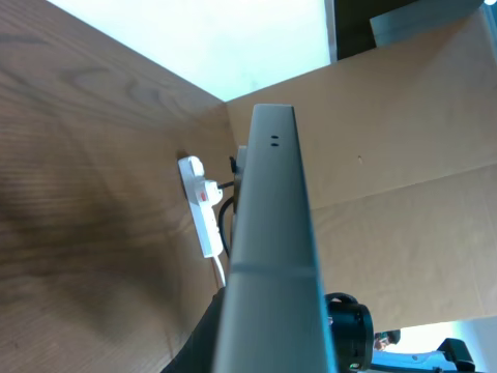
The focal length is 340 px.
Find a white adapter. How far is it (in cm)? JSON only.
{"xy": [203, 192], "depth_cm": 65.1}
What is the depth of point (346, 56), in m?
0.978
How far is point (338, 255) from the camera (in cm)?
100.6
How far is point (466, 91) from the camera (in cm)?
89.8
